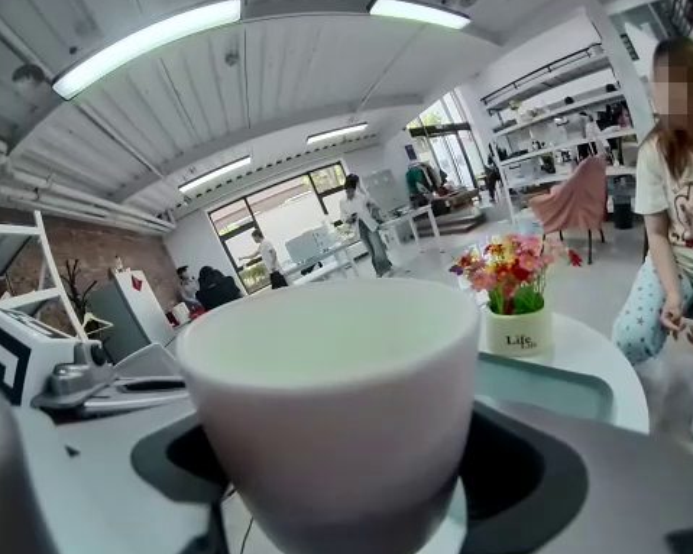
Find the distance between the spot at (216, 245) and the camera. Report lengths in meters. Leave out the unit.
4.1
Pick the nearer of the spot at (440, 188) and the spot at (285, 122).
spot at (285, 122)
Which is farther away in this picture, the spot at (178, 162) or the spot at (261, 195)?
spot at (261, 195)
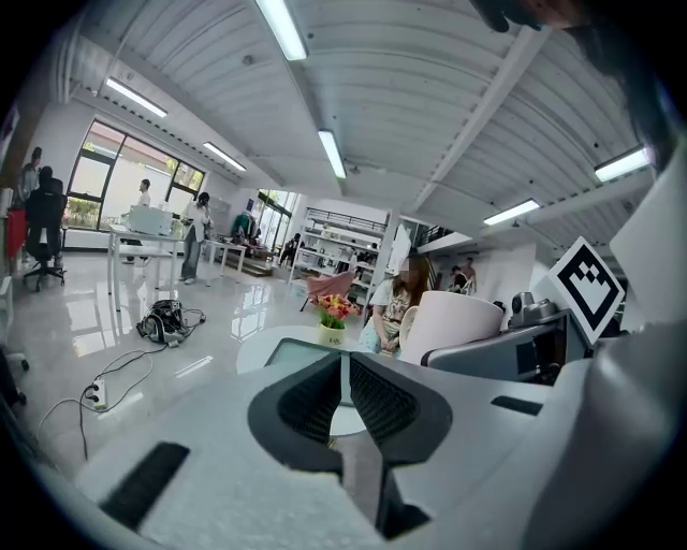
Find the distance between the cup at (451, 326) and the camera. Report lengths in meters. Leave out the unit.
0.1
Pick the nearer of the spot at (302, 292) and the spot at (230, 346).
spot at (230, 346)
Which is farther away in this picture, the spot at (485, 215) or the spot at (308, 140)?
spot at (485, 215)
